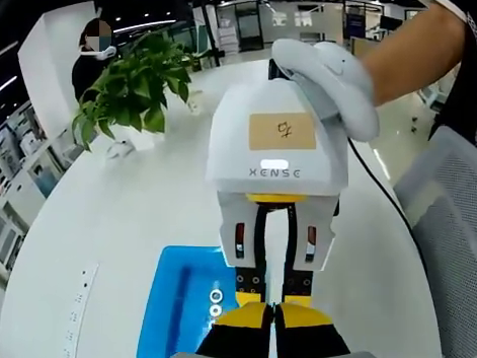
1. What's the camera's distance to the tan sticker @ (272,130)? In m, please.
Approximately 0.08 m.
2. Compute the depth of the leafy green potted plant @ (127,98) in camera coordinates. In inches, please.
About 16 in.
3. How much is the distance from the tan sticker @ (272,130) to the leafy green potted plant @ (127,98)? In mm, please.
Best guess: 537 mm.
